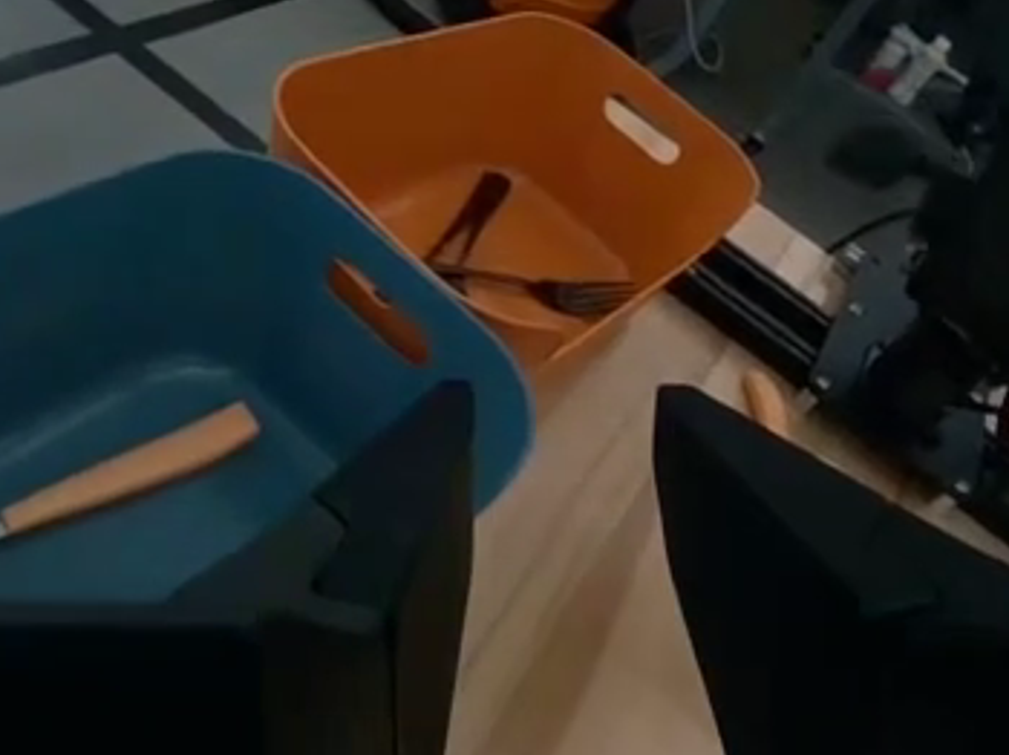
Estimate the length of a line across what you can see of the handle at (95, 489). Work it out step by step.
Physical span ~ 10.8 cm
Opposite edges: (8, 528), (256, 420)
Span in pixels = sqrt((256 - 8)**2 + (528 - 420)**2) = 270 px
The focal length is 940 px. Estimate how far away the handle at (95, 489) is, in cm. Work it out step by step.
Depth = focal length * physical span / span in pixels = 940 * 10.8 / 270 = 37.6 cm
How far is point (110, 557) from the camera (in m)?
0.366
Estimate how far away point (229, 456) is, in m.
0.417
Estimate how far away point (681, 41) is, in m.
2.840
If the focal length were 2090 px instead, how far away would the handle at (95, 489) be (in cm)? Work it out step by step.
Depth = focal length * physical span / span in pixels = 2090 * 10.8 / 270 = 83.6 cm
